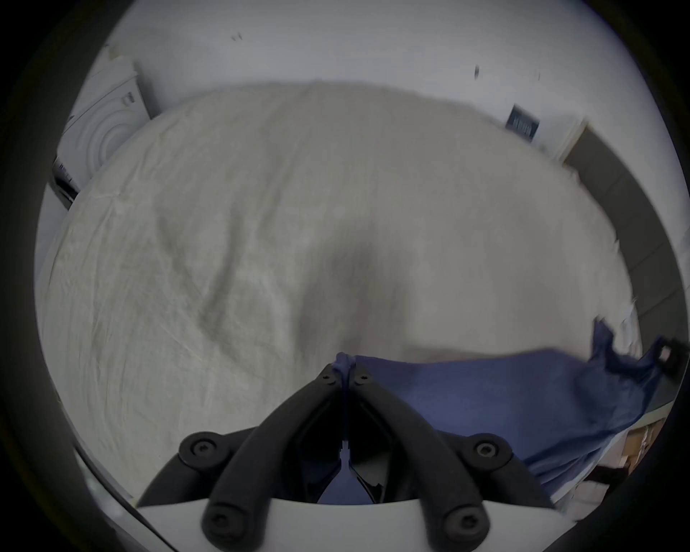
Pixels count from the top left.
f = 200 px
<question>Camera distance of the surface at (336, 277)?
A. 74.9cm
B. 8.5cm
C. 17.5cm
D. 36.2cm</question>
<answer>C</answer>
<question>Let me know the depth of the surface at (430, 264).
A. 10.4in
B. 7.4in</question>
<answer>B</answer>
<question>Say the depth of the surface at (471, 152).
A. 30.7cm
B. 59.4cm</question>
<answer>A</answer>
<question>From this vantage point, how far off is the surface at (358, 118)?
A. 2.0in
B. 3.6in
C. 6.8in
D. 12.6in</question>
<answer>D</answer>
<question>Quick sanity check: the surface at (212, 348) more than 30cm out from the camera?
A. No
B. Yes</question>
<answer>A</answer>
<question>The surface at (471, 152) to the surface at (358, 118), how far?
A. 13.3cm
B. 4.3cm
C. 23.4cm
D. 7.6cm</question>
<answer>C</answer>
